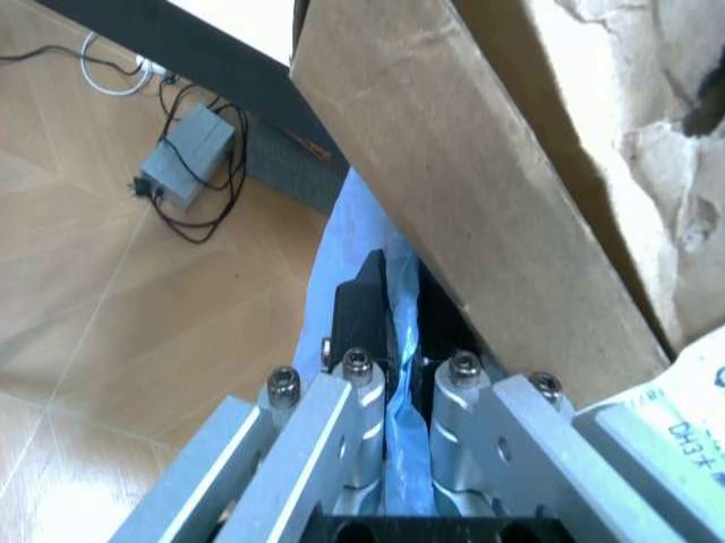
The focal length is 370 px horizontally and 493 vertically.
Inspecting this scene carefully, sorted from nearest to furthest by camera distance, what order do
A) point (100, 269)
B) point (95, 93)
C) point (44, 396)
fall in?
point (44, 396) < point (100, 269) < point (95, 93)

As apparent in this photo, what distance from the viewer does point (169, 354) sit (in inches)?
32.84

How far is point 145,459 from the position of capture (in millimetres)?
741

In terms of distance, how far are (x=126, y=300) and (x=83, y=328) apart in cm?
9.1

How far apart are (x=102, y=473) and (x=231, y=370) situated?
28.0 centimetres

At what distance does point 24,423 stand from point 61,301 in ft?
0.64

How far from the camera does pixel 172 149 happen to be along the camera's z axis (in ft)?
3.23

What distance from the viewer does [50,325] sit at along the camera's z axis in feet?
2.51

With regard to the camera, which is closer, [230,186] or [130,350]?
[130,350]

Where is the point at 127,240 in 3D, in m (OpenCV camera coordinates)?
(-0.566, -0.063, 0.894)

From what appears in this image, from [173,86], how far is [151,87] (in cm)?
6.2

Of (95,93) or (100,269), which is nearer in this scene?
(100,269)

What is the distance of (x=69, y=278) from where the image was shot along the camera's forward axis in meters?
0.81

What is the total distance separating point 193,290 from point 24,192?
41.2 cm

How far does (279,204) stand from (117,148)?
0.44 m

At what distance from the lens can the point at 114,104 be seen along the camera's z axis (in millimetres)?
1029

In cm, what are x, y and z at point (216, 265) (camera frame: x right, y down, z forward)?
(-36.9, -1.8, 95.4)

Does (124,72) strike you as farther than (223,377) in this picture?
Yes

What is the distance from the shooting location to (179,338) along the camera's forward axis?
0.86 meters

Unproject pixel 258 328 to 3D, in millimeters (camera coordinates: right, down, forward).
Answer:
(-253, 103, 929)

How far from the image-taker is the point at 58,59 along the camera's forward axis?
102.3cm

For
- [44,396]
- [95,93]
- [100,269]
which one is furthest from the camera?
[95,93]

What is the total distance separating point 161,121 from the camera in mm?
1055
